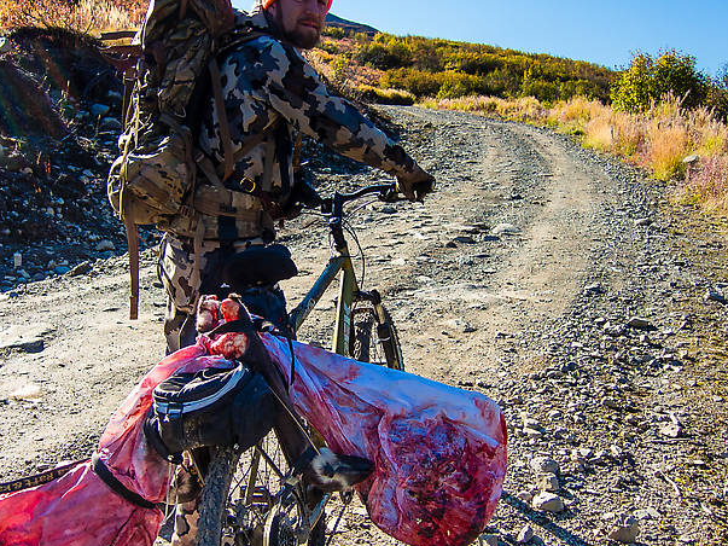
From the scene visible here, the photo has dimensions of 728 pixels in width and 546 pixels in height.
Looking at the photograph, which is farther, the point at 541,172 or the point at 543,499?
the point at 541,172

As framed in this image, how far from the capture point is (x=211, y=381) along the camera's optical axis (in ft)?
6.04

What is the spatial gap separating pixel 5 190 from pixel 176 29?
5.93 m

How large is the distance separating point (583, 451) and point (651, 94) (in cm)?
1723

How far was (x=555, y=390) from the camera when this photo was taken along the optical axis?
14.8ft

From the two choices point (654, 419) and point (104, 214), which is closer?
point (654, 419)

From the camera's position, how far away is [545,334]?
542cm

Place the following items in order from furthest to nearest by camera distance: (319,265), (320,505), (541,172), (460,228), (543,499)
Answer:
(541,172)
(460,228)
(319,265)
(543,499)
(320,505)

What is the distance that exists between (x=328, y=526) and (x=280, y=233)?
553cm

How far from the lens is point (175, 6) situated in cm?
238

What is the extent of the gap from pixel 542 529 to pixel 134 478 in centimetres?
206

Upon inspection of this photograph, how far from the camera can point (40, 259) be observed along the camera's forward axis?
22.2ft

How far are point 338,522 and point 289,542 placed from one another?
0.84 metres

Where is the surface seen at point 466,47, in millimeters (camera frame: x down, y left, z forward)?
(-15627, -7088, 47427)

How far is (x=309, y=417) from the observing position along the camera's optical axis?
2.11m

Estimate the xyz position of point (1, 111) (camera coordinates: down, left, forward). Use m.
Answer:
(-2.09, 4.71, 8.56)

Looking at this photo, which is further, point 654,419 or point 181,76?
point 654,419

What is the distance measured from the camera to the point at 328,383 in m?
2.14

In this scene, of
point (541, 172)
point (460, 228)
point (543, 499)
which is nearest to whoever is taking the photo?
point (543, 499)

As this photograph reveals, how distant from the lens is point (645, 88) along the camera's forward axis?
1892 cm

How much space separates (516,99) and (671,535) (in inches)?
1146

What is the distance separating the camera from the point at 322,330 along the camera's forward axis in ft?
17.4

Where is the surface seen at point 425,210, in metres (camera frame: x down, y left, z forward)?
(-0.87, -0.86, 9.51)
